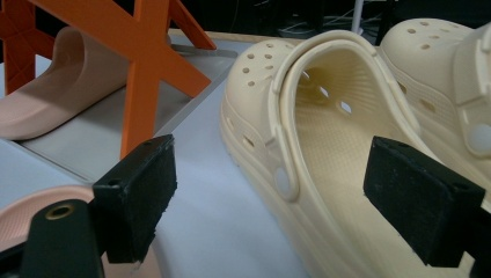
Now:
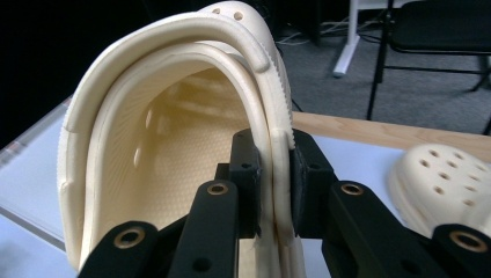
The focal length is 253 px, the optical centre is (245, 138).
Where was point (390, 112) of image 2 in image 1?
hidden
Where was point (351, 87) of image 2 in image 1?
hidden
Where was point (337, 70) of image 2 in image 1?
hidden
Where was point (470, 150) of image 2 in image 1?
hidden
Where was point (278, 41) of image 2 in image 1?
[281, 29]
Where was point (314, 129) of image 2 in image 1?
hidden
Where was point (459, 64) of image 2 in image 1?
hidden
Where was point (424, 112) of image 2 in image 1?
hidden
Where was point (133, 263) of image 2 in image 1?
on the gripper
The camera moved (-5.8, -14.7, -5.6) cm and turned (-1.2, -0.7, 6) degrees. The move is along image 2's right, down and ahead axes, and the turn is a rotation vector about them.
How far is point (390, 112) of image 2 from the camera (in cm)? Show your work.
Same point in image 1: hidden, so can't triangulate
Depth by eye ~ 124.6 cm
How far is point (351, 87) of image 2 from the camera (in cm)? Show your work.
Same point in image 1: hidden, so can't triangulate
Depth by eye ~ 144.8 cm
